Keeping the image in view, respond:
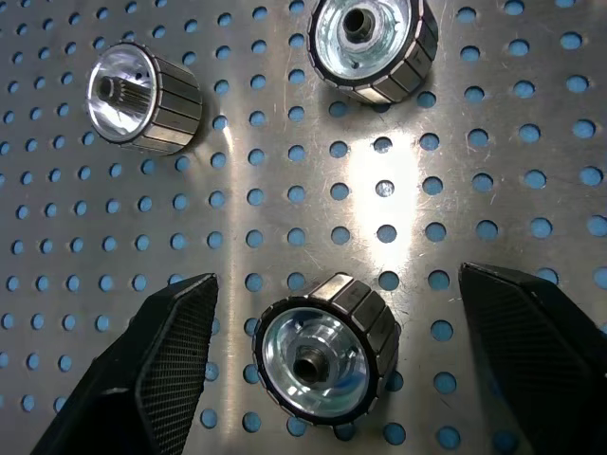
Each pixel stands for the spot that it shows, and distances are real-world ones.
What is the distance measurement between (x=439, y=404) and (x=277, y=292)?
66mm

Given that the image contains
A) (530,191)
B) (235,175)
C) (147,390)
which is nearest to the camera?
(147,390)

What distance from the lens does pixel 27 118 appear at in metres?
0.193

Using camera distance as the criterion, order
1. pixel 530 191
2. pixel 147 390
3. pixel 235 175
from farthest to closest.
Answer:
pixel 235 175, pixel 530 191, pixel 147 390

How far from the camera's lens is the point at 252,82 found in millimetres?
161

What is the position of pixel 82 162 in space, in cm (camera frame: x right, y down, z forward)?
(-10.8, -3.4, 17.9)

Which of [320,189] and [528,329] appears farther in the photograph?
[320,189]

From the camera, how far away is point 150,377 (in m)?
0.065

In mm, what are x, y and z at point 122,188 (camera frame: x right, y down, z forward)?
(-83, -20, 171)

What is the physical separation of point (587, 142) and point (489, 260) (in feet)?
0.160

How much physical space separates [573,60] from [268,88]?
0.110 m

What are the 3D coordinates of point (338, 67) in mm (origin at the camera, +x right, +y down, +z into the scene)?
(11, -55, 124)

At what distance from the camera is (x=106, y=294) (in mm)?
165

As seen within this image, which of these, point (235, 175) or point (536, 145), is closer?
point (536, 145)

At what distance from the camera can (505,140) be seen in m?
0.126

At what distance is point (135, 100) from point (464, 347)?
0.149 meters

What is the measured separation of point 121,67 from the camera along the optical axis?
14.8 centimetres

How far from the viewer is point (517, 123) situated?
0.125 metres

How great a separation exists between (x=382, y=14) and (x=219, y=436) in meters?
0.154

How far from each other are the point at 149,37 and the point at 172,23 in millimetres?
13

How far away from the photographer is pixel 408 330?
124mm

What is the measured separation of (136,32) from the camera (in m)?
0.180

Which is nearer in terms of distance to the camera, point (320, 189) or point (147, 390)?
point (147, 390)
